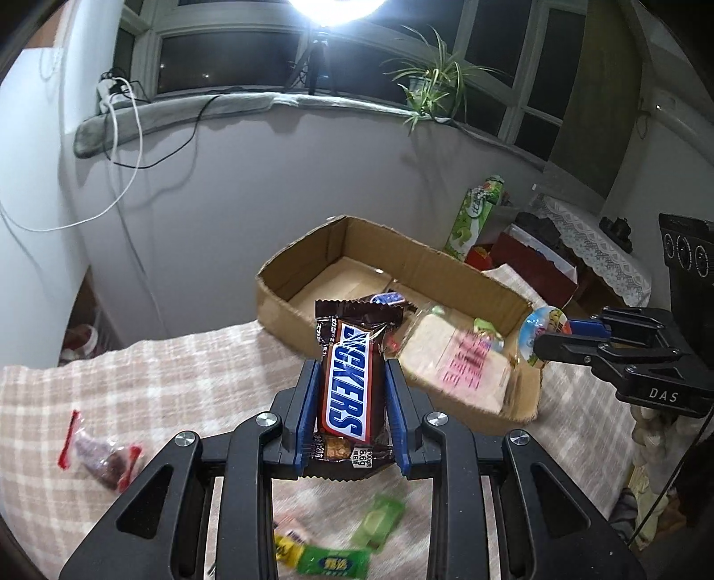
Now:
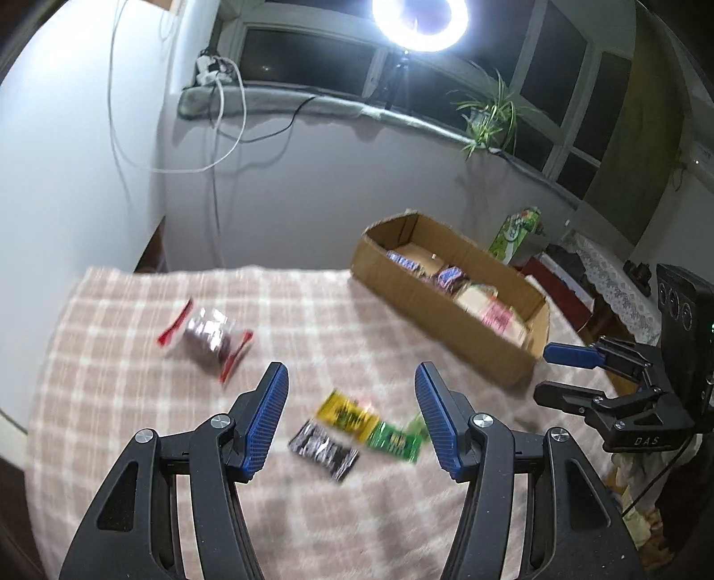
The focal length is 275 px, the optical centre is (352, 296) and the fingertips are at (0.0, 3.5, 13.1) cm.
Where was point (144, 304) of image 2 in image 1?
[49, 409]
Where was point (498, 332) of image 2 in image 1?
[470, 393]
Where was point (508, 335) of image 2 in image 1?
[486, 391]
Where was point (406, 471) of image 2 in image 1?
out of view
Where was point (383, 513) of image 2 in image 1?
out of view
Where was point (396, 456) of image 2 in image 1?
[337, 576]
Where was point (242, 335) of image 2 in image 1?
[128, 453]
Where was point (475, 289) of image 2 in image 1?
[435, 315]
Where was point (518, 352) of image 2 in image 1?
[500, 417]
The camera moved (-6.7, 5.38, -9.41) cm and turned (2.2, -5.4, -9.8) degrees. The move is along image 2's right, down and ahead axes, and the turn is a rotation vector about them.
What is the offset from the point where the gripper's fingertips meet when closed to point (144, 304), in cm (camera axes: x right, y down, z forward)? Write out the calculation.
Match in image 1: (49, 409)
Lens distortion: too large to triangulate
Depth ≈ 23.1 cm
Right of the camera ≈ -22.0 cm
Down from the camera ≈ 0.8 cm
Offset = (right, down, depth) − fingertips = (-22.0, 0.8, 23.1) − (0.0, 3.5, 13.1) = (-22.0, -2.7, 10.0) cm
Between the fingers? no
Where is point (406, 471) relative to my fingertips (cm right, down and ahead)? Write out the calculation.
Match in image 1: out of view, so can't triangulate
Depth ≈ 18.7 cm
Right of the camera ≈ 4.4 cm
Down from the camera ≈ 14.2 cm
Offset = (right, down, depth) − fingertips = (4.4, 14.2, 18.7) − (0.0, 3.5, 13.1) = (4.4, 10.7, 5.6) cm
Between the fingers? no
